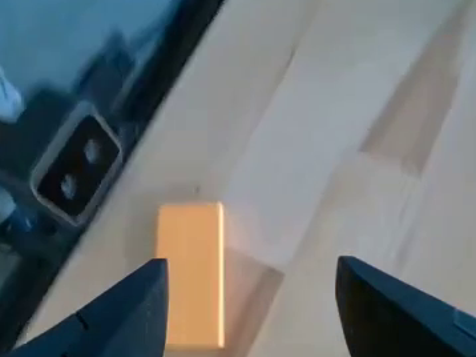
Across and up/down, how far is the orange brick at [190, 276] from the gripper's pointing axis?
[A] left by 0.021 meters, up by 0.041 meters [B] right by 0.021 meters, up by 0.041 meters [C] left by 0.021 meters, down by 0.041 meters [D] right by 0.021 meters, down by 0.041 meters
C
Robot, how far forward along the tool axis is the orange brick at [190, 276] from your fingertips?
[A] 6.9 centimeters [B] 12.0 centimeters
A
